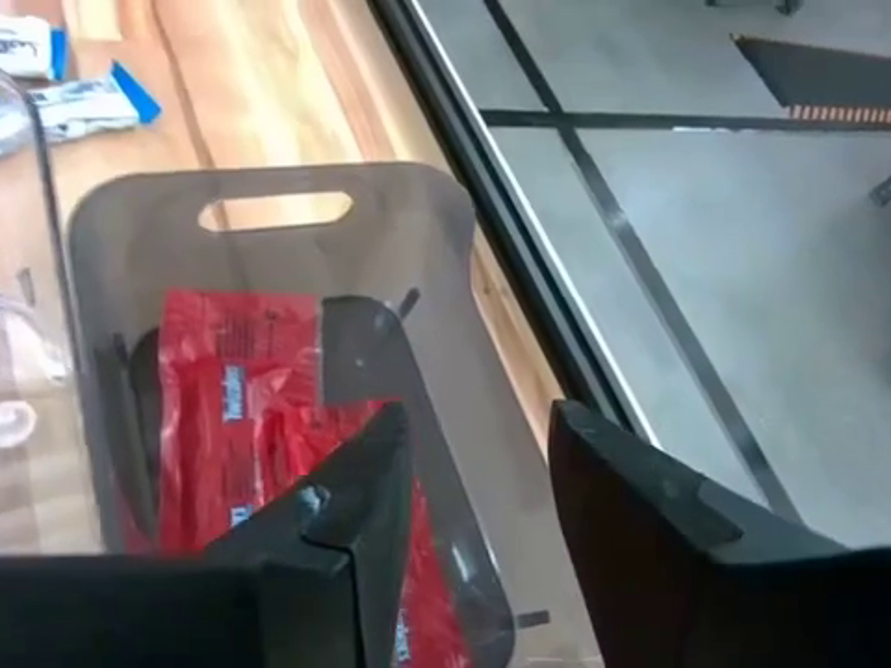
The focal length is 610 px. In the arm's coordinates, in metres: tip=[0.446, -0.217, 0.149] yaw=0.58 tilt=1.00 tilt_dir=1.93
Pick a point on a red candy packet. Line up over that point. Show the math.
Red candy packet: at (249, 427)
Where the gripper would land: (338, 592)
Offset right in the image: about -0.043 m
Offset up in the image: about 0.053 m
Image right, in the arm's axes = (cos(yaw), sin(yaw)) = (cos(0.58), sin(0.58)) = (0.836, 0.548)
Image up, in the arm's axes = (-sin(yaw), cos(yaw)) = (-0.548, 0.836)
Move = offset right * image right + offset up * image up = -0.043 * (0.836, 0.548) + 0.053 * (-0.548, 0.836) = (-0.065, 0.021) m
Goal = tip + move = (0.446, -0.217) + (-0.065, 0.021) = (0.381, -0.196) m
Distance to move = sqrt((-0.065)^2 + 0.021^2) = 0.068 m
Lined up before the move (within 0.02 m)? 0.068 >= 0.02, so no
